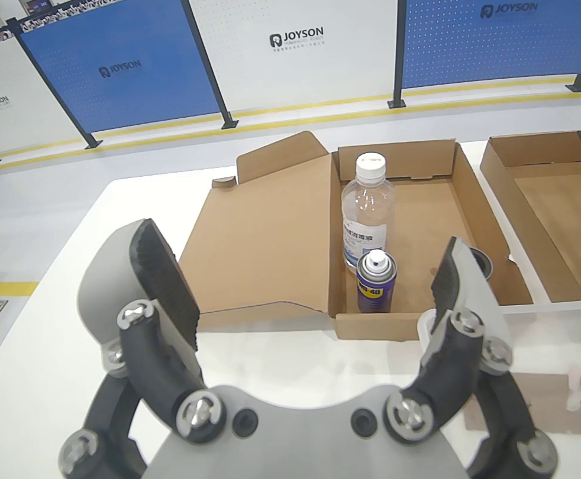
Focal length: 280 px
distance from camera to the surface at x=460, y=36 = 1.86 meters
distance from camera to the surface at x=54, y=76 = 2.34 meters
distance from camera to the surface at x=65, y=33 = 2.05 meters
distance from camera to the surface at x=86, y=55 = 2.19 meters
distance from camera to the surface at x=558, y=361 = 0.29 meters
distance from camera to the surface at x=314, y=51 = 2.05 meters
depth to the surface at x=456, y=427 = 0.28 meters
